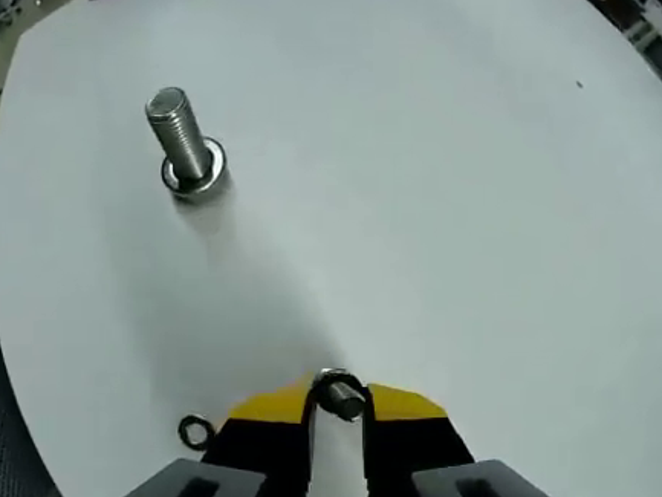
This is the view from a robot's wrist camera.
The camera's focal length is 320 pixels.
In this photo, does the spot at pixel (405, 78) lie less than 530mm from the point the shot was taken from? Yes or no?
yes
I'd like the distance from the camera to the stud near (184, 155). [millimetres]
approximately 134mm
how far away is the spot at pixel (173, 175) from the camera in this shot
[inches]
approximately 6.0in
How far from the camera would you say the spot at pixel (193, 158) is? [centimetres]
approximately 13.8cm
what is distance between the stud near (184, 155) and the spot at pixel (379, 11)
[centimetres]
approximately 24.1cm
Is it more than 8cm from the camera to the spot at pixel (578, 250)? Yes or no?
yes
